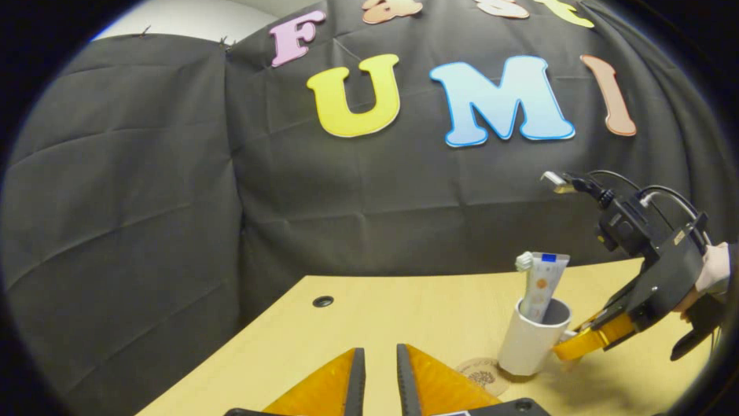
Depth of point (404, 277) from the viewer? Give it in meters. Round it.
about 0.77 m
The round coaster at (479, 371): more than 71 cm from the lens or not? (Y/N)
N
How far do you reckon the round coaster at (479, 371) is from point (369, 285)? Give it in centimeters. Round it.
about 49 cm
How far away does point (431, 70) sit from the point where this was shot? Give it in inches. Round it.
about 27 in
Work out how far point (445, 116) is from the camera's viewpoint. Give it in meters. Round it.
about 0.68 m
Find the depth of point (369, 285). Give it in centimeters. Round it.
about 76 cm
